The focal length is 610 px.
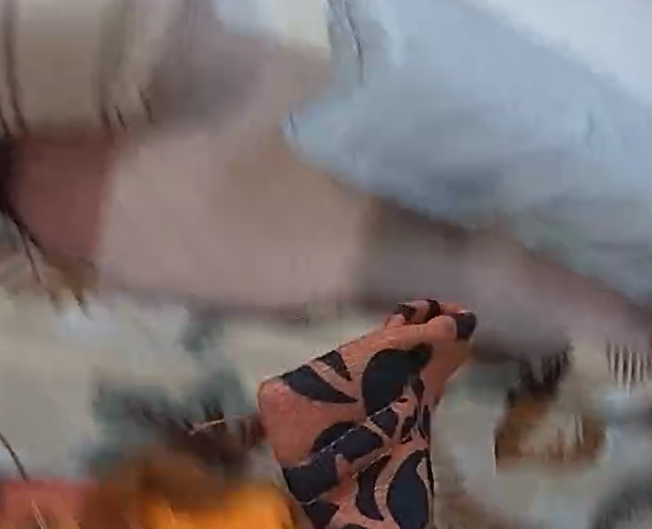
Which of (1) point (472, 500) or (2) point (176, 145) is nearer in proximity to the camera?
(1) point (472, 500)

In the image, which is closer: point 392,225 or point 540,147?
point 540,147

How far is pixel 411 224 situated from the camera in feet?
1.852

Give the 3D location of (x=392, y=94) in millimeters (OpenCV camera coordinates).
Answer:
(49, -134, 456)

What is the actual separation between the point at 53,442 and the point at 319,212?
30.4cm

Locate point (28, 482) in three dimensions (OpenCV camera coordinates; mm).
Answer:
(-174, 113, 298)

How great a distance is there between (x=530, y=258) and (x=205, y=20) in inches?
15.69

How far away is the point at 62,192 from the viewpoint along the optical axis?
0.508m

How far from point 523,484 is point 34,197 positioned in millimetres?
505

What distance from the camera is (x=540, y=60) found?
587 mm

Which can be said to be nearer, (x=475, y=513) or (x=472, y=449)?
(x=475, y=513)

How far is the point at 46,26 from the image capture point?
1.075 feet

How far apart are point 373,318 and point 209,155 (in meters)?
0.214

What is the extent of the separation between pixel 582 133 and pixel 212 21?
12.88 inches

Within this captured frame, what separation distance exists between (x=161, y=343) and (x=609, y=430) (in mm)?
470

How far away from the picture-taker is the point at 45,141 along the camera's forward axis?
0.502 metres

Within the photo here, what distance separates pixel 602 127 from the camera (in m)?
0.530

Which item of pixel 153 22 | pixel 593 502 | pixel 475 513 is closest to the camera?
pixel 153 22

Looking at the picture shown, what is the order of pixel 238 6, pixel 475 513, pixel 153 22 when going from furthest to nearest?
pixel 238 6, pixel 475 513, pixel 153 22

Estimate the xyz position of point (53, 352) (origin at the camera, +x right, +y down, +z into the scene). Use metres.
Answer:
(-0.199, 0.054, 0.405)

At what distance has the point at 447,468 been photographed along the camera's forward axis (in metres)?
0.449

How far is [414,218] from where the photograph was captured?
56.5 centimetres

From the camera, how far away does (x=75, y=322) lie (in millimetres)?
439
